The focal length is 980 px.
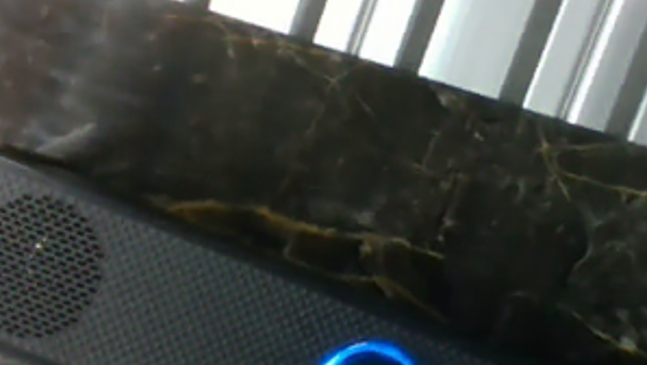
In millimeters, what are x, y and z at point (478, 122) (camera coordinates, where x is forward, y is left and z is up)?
(330, -53, 20)

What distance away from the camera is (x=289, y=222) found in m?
0.344

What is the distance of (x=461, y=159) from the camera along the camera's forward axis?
33.2cm

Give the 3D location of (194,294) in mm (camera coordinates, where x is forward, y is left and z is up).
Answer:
(298, 38, -33)

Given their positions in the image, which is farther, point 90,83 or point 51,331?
point 90,83

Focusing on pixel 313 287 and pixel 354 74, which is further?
pixel 354 74

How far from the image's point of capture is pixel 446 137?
0.332 meters

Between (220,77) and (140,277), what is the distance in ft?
0.263

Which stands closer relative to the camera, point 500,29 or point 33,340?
point 33,340

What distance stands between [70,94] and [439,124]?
0.128 meters

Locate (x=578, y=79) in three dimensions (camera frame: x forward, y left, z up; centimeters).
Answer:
(32.4, -8.6, 3.5)

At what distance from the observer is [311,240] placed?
13.52 inches

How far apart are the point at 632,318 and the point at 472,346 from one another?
2.88 inches

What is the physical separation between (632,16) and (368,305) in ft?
0.429

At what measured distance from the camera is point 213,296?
29.7 centimetres

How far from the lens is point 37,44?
1.157 ft

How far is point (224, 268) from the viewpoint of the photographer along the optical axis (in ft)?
0.973

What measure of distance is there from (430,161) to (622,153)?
65mm

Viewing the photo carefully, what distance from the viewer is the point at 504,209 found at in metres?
0.331

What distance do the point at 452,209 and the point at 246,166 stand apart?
73 millimetres

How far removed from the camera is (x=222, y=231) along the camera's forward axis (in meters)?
0.348
